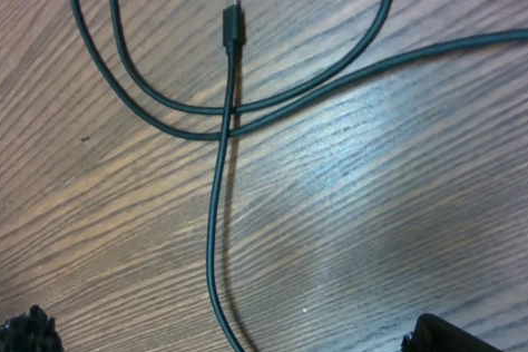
<question>From the wrist camera view, how far is the charger at column 212, row 228 from the fingertips?</question>
<answer>12.1cm</answer>
